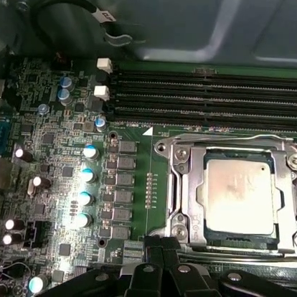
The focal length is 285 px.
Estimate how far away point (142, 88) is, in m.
0.195
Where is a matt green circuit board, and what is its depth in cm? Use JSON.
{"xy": [54, 168], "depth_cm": 18.2}
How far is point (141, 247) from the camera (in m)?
0.165
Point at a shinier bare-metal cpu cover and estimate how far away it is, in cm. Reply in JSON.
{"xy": [237, 200], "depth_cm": 16.5}
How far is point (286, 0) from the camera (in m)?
0.143
